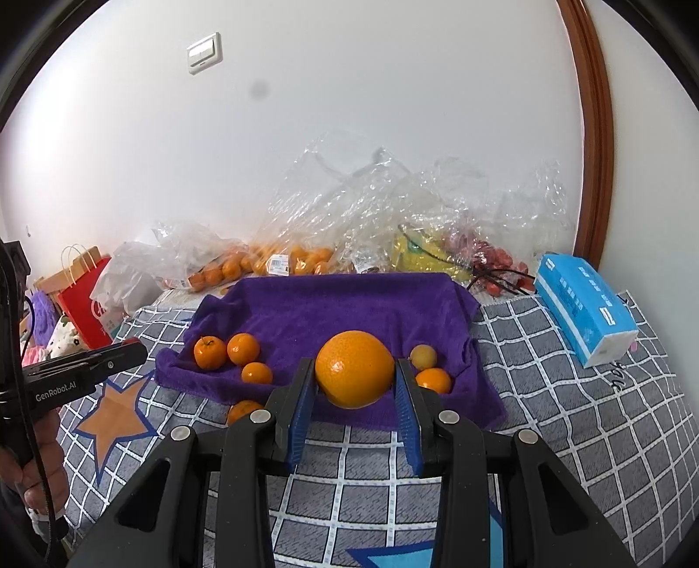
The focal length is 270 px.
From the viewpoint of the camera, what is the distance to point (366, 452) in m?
0.201

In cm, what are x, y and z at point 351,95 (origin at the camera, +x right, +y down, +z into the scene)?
(-0.6, -35.9, 38.0)

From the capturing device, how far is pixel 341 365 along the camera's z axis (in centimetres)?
10.4

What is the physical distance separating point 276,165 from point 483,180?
0.376 meters

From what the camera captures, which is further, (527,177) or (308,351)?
(527,177)

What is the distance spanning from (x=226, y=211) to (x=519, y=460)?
622 millimetres

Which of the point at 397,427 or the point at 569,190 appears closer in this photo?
the point at 397,427

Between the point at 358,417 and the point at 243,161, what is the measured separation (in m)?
0.508

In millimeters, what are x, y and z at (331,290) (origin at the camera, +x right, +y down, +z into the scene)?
(-34, -11, 393)

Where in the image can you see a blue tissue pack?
(583, 302)

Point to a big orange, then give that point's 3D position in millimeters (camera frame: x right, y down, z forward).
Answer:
(355, 369), at (0, 28, 103)

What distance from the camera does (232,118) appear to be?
1.352ft

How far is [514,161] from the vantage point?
401mm

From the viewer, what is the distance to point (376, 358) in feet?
0.351

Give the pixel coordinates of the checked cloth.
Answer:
(546, 393)

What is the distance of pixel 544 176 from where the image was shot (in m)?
0.340

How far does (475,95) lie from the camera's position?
34.7cm

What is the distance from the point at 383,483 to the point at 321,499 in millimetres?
51

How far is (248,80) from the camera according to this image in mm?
366

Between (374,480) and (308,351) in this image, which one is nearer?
(374,480)
